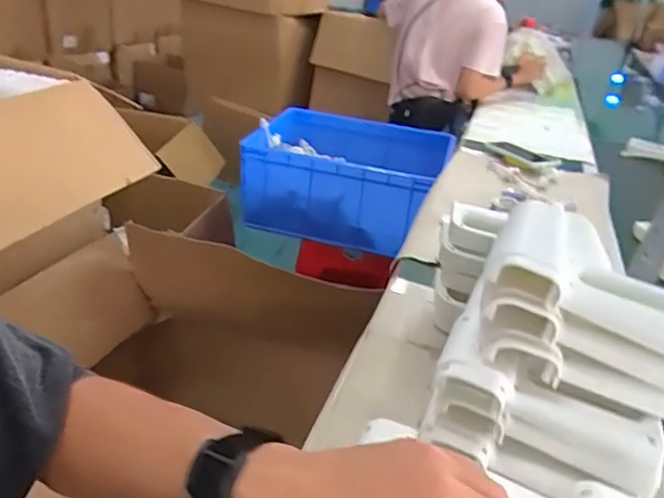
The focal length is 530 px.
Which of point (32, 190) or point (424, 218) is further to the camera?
point (424, 218)

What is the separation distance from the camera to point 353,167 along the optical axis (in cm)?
126.5

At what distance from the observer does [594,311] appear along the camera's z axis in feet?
1.377

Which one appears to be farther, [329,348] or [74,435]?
[329,348]

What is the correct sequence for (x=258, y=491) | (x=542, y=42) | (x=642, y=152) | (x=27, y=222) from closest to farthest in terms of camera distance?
(x=258, y=491) < (x=27, y=222) < (x=642, y=152) < (x=542, y=42)

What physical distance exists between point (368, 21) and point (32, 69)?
1548 millimetres

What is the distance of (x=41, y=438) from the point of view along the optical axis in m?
0.347

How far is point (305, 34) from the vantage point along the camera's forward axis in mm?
2218

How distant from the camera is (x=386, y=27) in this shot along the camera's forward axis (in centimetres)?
210.7

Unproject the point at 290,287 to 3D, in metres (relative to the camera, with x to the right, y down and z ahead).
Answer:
(-0.084, 0.079, 1.081)

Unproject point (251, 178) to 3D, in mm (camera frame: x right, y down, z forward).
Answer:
(-209, -186, 1380)

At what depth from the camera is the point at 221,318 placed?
1.208 m

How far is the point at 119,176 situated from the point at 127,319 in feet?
1.228

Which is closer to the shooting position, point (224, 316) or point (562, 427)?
point (562, 427)

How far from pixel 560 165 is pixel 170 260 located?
95.9 centimetres

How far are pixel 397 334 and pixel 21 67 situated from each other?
3.063ft

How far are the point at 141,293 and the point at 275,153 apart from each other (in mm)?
464

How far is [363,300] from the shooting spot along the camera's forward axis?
1020 millimetres

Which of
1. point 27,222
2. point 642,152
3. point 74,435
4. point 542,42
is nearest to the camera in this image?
point 74,435

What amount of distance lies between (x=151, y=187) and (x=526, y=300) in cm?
154.0

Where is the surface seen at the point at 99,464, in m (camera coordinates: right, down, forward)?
(-0.151, 0.140, 0.343)

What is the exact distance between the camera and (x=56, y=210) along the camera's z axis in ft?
3.465

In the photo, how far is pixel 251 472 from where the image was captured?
0.970 feet
